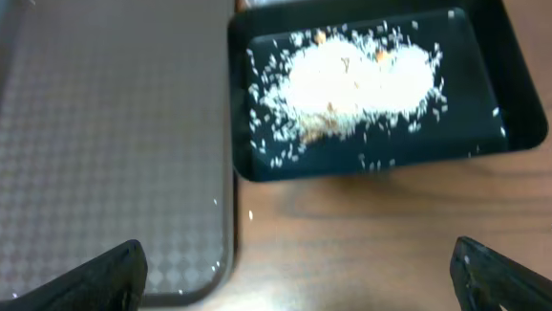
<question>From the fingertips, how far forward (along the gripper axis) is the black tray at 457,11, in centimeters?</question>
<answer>about 29.7 centimeters</answer>
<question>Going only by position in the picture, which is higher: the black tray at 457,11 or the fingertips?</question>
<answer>the black tray at 457,11</answer>
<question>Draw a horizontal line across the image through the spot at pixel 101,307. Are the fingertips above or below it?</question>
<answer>above</answer>
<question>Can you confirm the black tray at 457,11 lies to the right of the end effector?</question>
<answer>yes</answer>
